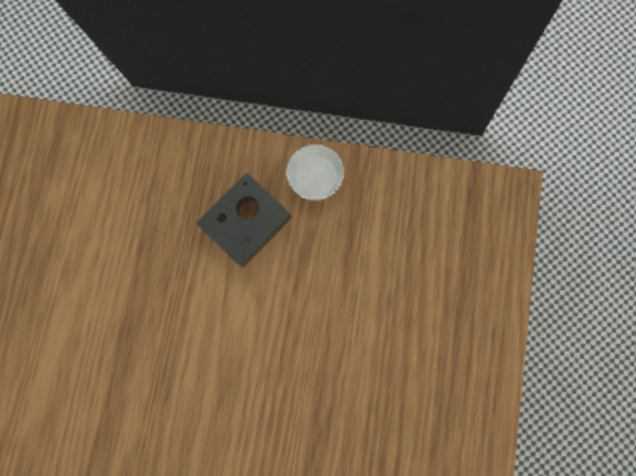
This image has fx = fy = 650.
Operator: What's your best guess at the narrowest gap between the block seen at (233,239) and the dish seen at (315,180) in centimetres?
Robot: 3
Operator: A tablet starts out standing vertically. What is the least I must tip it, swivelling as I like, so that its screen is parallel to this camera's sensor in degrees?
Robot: 81
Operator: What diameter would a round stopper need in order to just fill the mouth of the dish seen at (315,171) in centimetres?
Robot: 9
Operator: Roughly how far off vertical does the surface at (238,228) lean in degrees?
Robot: 90
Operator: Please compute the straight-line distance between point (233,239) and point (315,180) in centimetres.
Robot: 18
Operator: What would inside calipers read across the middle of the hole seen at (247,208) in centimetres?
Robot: 4
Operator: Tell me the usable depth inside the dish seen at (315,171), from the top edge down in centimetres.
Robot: 3
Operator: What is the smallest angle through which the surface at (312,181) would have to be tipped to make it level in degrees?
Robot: 0
